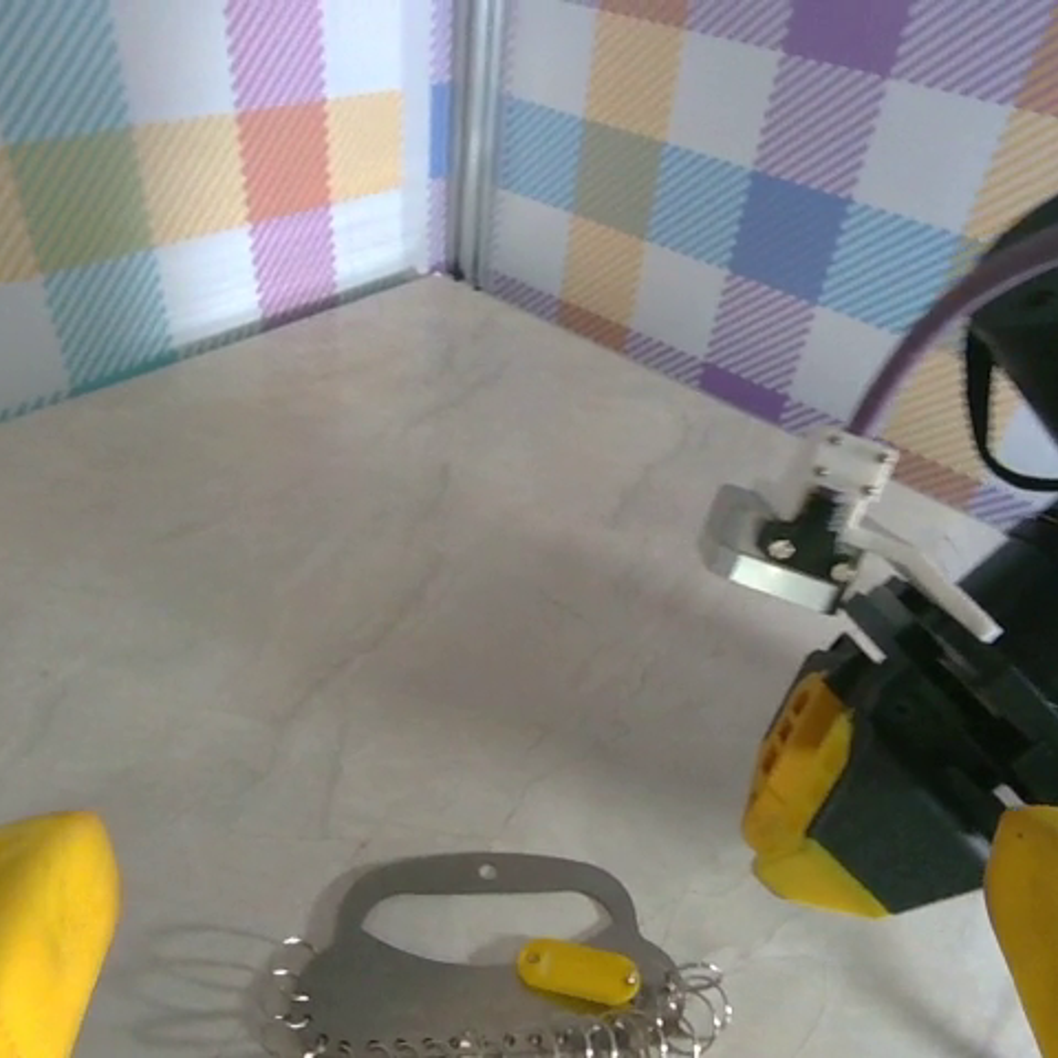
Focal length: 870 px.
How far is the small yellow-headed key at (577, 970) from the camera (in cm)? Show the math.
Real span ≈ 4.8 cm
Opposite edges: (518, 957), (638, 985)
Span in pixels = √((638 − 518)² + (985 − 957)²) = 123 px
Depth = focal length × real span ÷ span in pixels = 870 × 4.8 ÷ 123 = 34.0 cm
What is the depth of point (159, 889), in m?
0.354
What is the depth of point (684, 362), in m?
0.839
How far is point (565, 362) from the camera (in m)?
0.759
